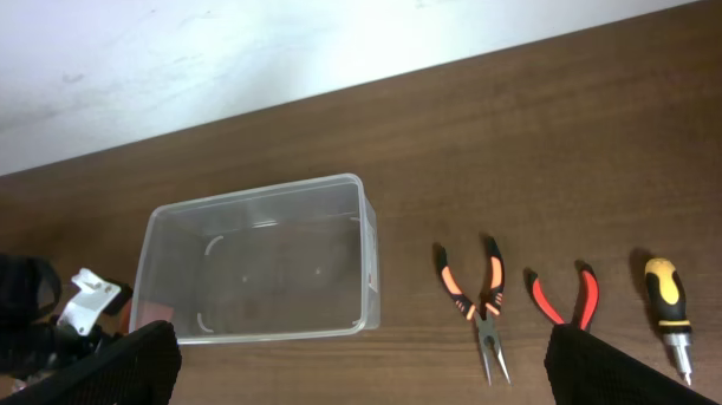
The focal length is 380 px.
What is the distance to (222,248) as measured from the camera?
0.603 metres

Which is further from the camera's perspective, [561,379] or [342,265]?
[342,265]

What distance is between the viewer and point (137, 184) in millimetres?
717

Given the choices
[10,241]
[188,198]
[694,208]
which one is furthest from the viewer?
[10,241]

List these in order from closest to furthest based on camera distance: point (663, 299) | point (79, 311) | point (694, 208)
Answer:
point (663, 299) < point (694, 208) < point (79, 311)

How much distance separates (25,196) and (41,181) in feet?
0.155

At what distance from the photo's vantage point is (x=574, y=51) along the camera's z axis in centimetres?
54.0

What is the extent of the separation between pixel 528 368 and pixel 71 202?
2.800 feet

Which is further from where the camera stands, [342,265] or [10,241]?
[10,241]

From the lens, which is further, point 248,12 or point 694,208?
point 248,12

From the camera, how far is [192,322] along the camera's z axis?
570mm

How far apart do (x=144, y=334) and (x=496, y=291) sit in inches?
16.48

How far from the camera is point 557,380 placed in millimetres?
91

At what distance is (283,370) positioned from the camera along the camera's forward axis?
50.1cm

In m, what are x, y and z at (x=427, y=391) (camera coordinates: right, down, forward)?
(0.077, 0.218, 0.440)

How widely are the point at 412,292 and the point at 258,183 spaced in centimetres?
31.0

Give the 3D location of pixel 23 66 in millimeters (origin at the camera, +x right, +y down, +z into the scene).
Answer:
(-511, -206, 576)

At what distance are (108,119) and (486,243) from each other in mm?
691

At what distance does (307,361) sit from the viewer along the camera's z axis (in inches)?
19.52

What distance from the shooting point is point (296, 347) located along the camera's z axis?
508 mm

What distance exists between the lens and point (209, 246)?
612 mm

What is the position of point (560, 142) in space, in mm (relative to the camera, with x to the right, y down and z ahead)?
(261, -79, 498)

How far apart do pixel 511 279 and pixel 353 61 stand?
1.275ft
